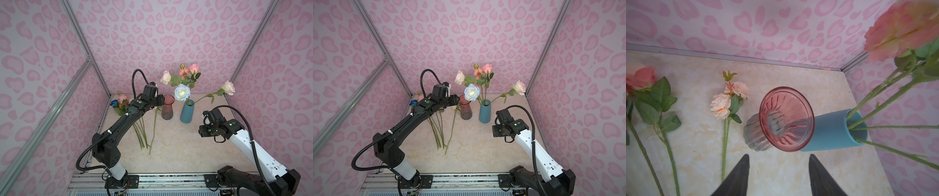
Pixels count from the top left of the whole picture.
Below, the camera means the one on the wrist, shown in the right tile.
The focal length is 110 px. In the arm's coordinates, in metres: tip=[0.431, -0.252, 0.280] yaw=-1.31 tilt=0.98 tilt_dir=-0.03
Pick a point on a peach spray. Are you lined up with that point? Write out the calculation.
Peach spray: pixel (720, 105)
Going straight down, the gripper lands at: (740, 157)
Gap right in the picture ≈ -0.073 m
Gap up in the picture ≈ 0.120 m
Picture right, in the arm's axes = (cos(yaw), sin(yaw)) = (cos(-1.31), sin(-1.31)) = (0.258, -0.966)
Picture up, in the arm's axes = (-sin(yaw), cos(yaw)) = (0.966, 0.258)
Move = gap right × picture right + gap up × picture up = -0.073 × (0.258, -0.966) + 0.120 × (0.966, 0.258) = (0.097, 0.101) m
Target = tip + move = (0.431, -0.252) + (0.097, 0.101) = (0.528, -0.151) m
Distance to move = √(0.097² + 0.101²) = 0.140 m
Lined up (within 0.02 m)? 0.140 ≥ 0.02, so no
